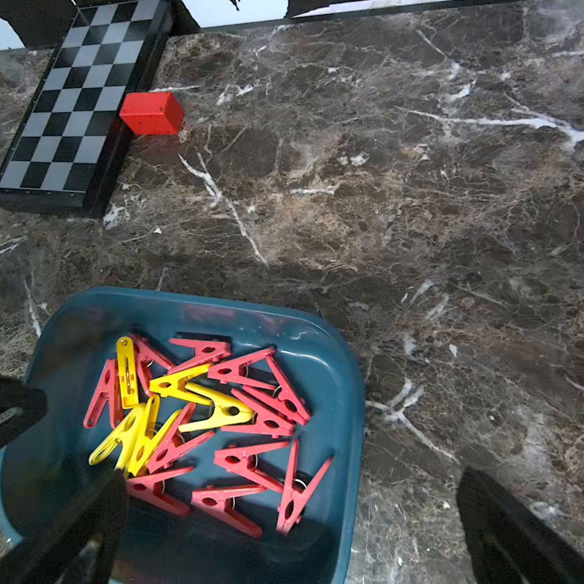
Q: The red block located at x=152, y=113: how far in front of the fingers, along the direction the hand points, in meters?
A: Looks like 0.332 m.
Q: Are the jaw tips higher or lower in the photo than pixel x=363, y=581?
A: The jaw tips are higher in the photo.
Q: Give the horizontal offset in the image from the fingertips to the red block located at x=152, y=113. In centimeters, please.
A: 14.8 cm to the left, more or less.
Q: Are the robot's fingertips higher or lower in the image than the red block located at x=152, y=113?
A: In the image, the robot's fingertips appear lower than the red block located at x=152, y=113.
